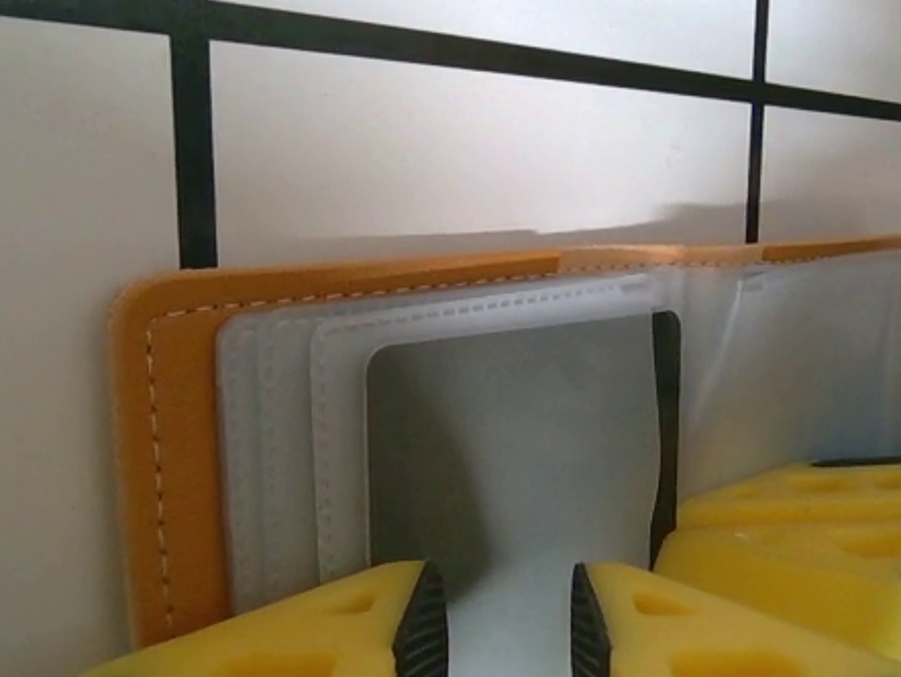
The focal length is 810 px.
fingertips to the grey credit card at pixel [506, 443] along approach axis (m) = 0.016
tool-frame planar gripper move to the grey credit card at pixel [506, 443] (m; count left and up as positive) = (+0.000, +0.011)
